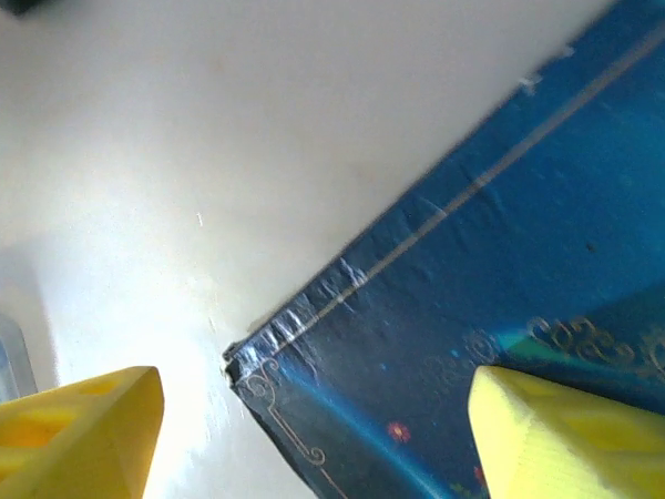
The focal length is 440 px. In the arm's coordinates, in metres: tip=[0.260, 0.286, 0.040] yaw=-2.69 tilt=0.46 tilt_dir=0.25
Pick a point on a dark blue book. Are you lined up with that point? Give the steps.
Dark blue book: at (513, 288)
Where the gripper would land: (350, 342)
Gap right in the image ≈ 0.034 m
Gap up in the image ≈ 0.025 m
Image right, in the arm's axes = (cos(yaw), sin(yaw)) = (cos(-2.69), sin(-2.69)) = (-0.900, -0.436)
Image up, in the arm's axes = (-sin(yaw), cos(yaw)) = (0.436, -0.900)
Move = gap right * image right + gap up * image up = 0.034 * (-0.900, -0.436) + 0.025 * (0.436, -0.900) = (-0.020, -0.037) m
Goal = tip + move = (0.260, 0.286) + (-0.020, -0.037) = (0.240, 0.249) m
Distance to move = sqrt((-0.020)^2 + (-0.037)^2) = 0.042 m
Lined up (within 0.02 m)? 0.042 >= 0.02, so no
